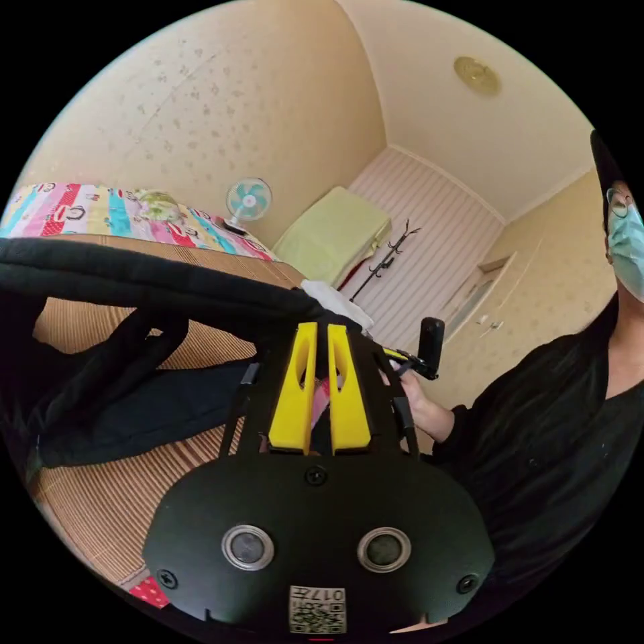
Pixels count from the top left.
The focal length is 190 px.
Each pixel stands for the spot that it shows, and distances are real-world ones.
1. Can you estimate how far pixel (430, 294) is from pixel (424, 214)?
1.25 m.
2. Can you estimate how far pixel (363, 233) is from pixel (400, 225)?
0.79 m.
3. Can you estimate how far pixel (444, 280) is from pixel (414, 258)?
0.56 m.
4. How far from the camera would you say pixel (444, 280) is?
2.45 m.
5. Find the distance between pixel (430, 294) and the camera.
2.55 m.
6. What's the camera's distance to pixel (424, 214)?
2.35 m.
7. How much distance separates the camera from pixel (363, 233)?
2.20 m.
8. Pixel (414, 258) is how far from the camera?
2.51 m.
